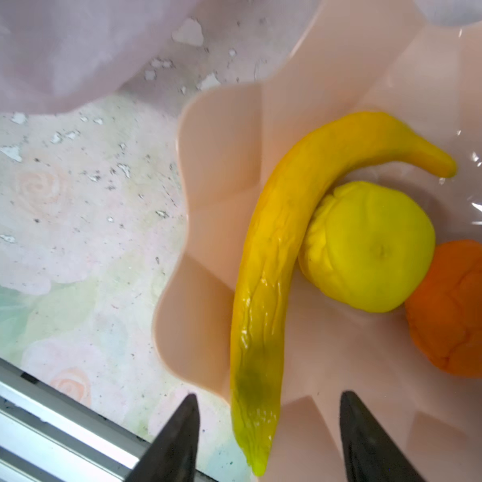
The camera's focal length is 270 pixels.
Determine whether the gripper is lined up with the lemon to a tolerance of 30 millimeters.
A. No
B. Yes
A.

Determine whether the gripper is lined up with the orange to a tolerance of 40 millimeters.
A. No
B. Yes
A.

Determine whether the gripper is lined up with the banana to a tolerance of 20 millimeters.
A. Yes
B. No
B.

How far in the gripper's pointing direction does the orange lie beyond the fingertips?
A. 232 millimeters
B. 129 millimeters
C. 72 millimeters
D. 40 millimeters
D.

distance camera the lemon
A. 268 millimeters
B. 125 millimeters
B.

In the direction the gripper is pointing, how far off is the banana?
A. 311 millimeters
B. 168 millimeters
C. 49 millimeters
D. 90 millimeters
C.

